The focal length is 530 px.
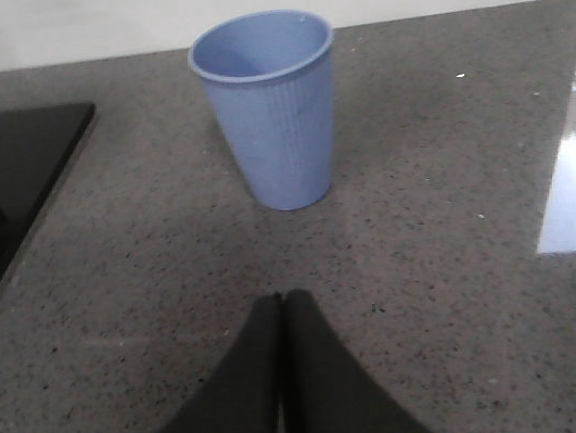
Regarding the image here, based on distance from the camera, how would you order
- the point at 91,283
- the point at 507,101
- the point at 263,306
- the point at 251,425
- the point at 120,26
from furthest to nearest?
the point at 120,26, the point at 507,101, the point at 91,283, the point at 263,306, the point at 251,425

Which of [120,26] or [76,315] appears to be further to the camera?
[120,26]

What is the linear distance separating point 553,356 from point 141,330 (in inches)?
8.36

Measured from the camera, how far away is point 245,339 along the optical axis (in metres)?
0.093

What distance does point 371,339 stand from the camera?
0.276 meters

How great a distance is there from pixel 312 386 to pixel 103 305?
0.878ft

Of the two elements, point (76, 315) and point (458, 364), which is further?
point (76, 315)

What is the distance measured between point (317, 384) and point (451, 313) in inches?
8.62

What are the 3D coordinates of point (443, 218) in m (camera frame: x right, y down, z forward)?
(0.096, 0.001, 0.329)

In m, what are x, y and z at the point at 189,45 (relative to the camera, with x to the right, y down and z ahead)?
(-0.106, -0.184, 0.563)

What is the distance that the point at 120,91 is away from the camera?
1.683ft

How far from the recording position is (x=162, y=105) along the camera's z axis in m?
0.482

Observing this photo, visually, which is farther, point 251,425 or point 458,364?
point 458,364

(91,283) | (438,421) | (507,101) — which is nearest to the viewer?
(438,421)

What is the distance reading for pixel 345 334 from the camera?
11.05 inches

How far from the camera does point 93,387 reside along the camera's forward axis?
0.280m

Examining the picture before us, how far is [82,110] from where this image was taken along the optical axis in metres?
0.484

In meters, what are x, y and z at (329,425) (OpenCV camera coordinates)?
(0.005, 0.026, 0.068)

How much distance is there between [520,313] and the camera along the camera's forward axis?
10.88 inches

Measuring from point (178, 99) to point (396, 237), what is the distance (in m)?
0.262

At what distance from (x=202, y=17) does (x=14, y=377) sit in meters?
0.387

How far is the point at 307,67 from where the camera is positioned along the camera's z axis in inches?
10.66

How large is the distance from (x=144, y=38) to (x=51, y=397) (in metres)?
0.398
